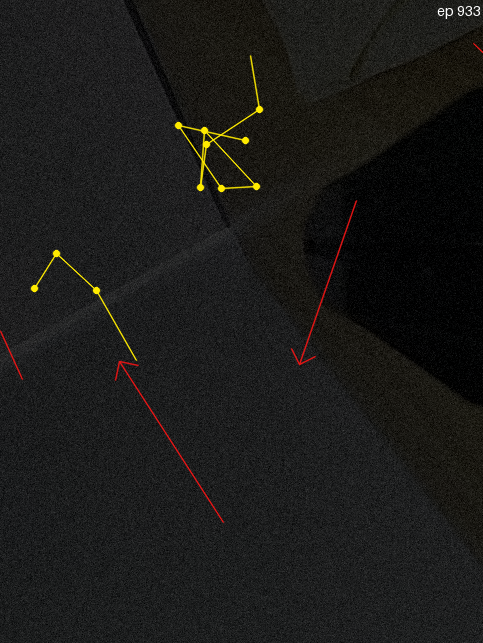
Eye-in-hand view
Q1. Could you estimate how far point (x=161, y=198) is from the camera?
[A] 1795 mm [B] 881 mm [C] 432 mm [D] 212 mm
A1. [B] 881 mm

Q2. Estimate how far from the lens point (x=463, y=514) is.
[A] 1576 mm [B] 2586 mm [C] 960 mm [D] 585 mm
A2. [D] 585 mm

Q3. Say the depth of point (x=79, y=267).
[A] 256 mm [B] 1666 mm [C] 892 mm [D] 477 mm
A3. [C] 892 mm

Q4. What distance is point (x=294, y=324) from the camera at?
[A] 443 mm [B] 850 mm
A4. [B] 850 mm

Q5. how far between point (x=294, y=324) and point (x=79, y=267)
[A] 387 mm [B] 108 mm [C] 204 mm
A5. [A] 387 mm

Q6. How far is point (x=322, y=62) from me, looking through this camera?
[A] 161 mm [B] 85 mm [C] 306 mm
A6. [C] 306 mm

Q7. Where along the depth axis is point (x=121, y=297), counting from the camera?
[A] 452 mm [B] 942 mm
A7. [B] 942 mm

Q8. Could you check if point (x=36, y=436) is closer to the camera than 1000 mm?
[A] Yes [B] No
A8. [A] Yes

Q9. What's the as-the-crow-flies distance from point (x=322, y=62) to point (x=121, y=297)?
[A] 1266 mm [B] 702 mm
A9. [B] 702 mm

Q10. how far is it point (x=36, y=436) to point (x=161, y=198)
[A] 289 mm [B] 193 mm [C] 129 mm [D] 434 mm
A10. [D] 434 mm

